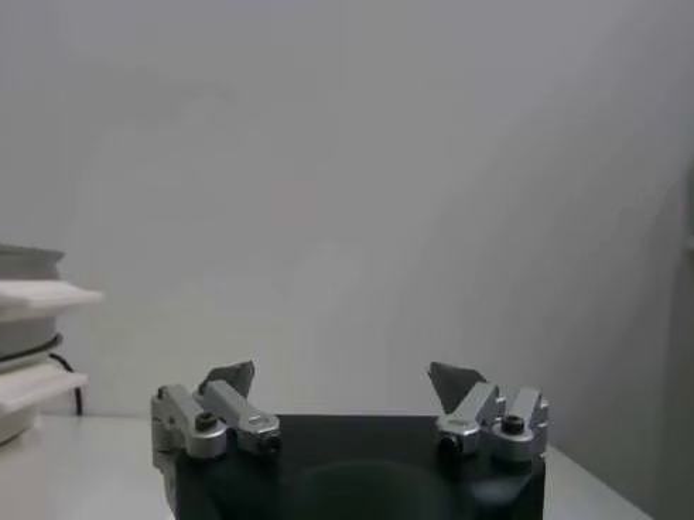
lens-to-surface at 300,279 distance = 64.2 centimetres.
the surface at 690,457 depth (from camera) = 67.8 centimetres.
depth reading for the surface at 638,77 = 66.7 centimetres.
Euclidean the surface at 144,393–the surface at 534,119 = 66.7 centimetres.
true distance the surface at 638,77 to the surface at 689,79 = 7.2 centimetres.
